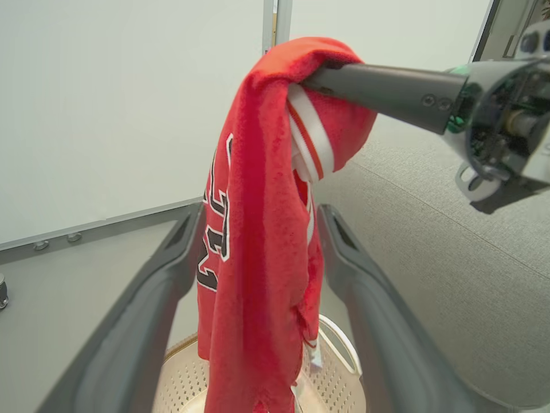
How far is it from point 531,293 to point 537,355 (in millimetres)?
83

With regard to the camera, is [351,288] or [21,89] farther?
[21,89]

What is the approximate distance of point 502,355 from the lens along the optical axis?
40.9cm

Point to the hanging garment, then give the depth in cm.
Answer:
[253, 258], 12.6 cm

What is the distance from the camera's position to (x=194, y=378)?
18.18 inches

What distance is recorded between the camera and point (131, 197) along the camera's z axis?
764 mm

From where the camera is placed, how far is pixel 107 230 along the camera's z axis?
0.834 meters

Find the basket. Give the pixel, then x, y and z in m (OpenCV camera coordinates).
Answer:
[344,373], at (0.109, 0.263, 0.454)

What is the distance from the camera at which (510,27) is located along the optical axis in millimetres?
3728

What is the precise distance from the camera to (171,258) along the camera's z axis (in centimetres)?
7.8

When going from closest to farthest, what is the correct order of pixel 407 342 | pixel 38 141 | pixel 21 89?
pixel 407 342, pixel 21 89, pixel 38 141

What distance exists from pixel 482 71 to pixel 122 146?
0.749 metres

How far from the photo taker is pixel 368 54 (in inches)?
36.58

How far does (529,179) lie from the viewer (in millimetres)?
106

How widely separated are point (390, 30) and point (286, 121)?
1.049 m

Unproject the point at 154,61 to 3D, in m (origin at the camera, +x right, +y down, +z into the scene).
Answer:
(-0.281, -0.341, 0.622)

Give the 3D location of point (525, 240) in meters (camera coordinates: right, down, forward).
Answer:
(0.350, 0.047, 0.407)

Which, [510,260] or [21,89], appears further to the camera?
[21,89]

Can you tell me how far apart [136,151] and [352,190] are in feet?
1.788
